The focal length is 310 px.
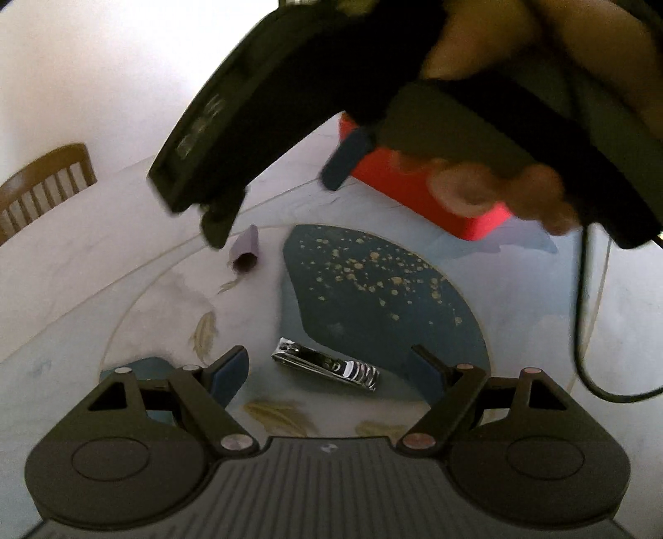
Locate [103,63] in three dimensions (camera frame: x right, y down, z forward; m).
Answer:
(-0.737, -0.700, 0.624)

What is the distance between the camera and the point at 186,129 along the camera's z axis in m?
0.089

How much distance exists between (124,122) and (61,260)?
2.835ft

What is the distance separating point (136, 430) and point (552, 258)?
295 millimetres

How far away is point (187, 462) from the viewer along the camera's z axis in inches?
1.87

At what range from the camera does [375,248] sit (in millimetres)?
235

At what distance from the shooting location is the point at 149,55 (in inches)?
28.46

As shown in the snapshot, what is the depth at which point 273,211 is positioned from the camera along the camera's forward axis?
0.914 feet

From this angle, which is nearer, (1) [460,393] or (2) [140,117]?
(1) [460,393]

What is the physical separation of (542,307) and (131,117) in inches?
47.19

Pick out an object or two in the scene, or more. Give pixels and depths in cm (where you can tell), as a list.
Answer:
- red box (414,183): 25.3 cm
- small purple tube (247,251): 21.6 cm
- silver nail clipper (327,365): 15.7 cm
- round patterned mat (373,290): 20.3 cm
- black cable (579,331)

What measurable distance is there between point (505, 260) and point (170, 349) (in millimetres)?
253

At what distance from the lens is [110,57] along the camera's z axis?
2.069 ft

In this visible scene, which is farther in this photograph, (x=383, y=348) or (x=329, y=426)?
(x=383, y=348)

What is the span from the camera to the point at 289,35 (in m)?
0.065

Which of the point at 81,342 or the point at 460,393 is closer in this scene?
the point at 460,393

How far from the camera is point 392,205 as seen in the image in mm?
279

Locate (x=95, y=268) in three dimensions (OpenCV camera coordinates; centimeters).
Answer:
(-22.2, -0.8, 23.6)
